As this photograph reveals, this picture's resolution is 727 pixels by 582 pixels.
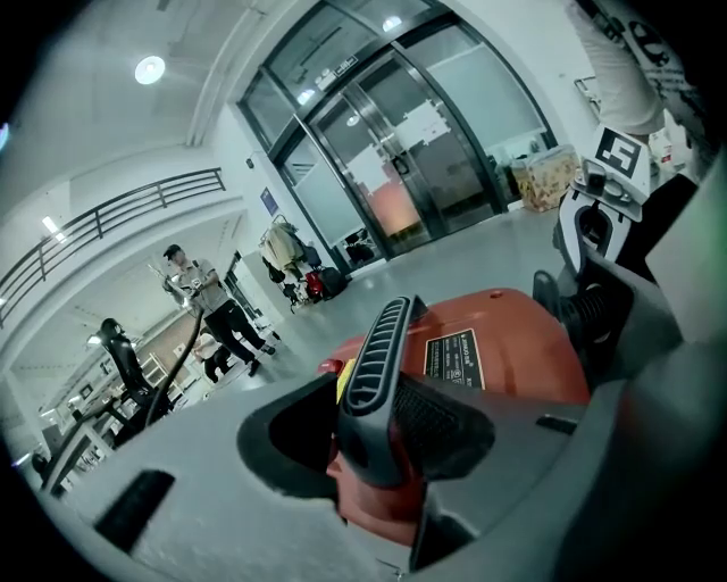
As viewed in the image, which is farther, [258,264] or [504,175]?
[258,264]

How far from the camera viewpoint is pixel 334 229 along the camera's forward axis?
2.782 m

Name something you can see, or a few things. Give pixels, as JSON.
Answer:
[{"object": "black ribbed handle", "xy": [381, 342]}]

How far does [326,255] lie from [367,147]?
1.799m

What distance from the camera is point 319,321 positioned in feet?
6.192

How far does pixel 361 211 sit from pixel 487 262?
185.4 cm

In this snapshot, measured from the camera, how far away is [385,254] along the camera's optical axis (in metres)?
2.551

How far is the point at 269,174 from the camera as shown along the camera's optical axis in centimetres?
236.9

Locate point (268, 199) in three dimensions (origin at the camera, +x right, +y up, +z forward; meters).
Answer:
(-1.649, 1.576, 2.579)

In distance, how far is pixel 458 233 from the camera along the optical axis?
193.8 cm

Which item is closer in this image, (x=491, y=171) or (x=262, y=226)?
(x=491, y=171)

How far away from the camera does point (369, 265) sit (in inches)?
110.36

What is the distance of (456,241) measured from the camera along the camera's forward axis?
1.736m

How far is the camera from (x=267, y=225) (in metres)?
2.929

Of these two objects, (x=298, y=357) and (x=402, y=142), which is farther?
(x=402, y=142)

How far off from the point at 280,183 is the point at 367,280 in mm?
2260

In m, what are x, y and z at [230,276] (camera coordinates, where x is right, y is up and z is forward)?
(-5.199, 0.496, 5.724)

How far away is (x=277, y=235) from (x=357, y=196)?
1334 millimetres
